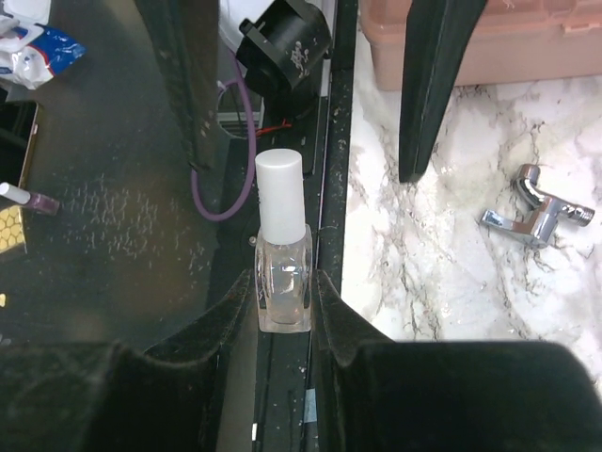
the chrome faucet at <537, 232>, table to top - 0.03 meters
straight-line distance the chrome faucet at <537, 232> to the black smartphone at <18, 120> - 0.70 meters
